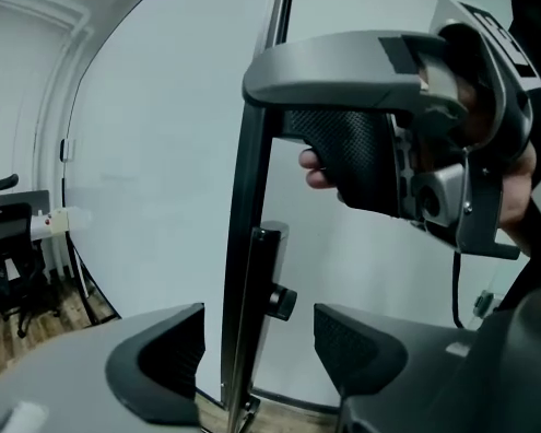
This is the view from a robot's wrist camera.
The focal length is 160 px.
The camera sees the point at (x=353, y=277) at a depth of forty-eight centimetres.
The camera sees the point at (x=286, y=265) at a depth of fifty-three centimetres.
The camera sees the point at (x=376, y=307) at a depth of forty-six centimetres.
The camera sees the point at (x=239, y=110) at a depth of fifty-one centimetres.
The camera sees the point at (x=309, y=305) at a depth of fifty-three centimetres.
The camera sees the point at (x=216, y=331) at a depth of sixty-eight centimetres.
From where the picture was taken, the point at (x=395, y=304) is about forty-five centimetres away.
